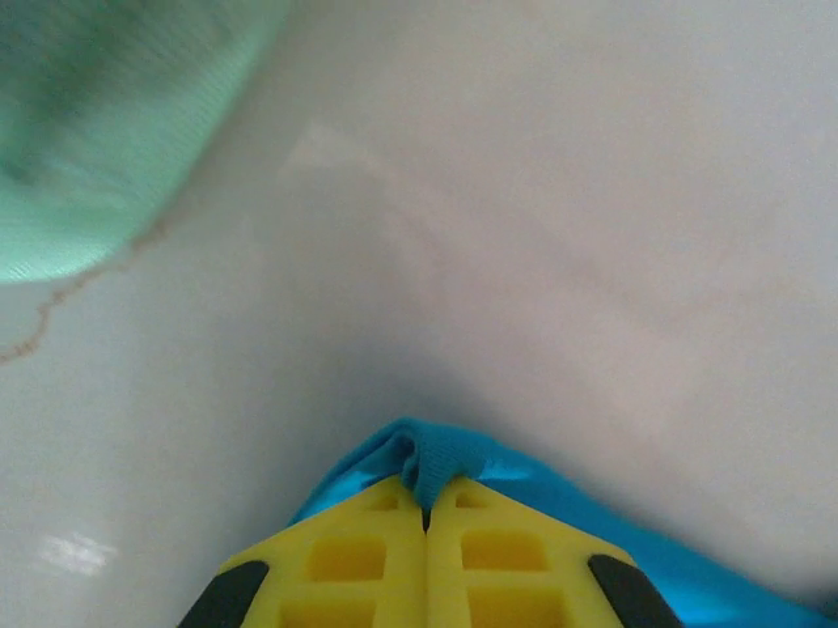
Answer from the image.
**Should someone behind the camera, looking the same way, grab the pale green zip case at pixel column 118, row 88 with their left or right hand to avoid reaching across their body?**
Left.

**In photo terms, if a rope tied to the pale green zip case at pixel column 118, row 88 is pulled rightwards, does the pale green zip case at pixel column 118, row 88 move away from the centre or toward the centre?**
Toward the centre.

